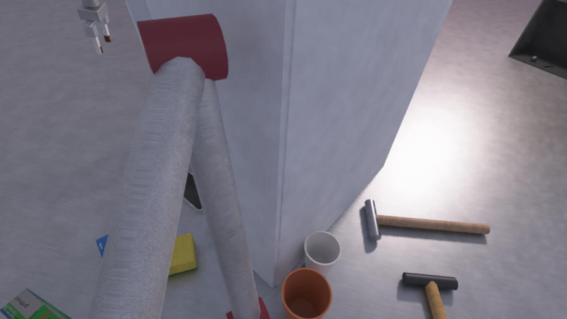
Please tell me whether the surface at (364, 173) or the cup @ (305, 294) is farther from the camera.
The surface at (364, 173)

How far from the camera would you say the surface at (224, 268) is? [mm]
~350 millimetres

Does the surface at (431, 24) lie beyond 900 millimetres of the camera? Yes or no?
No

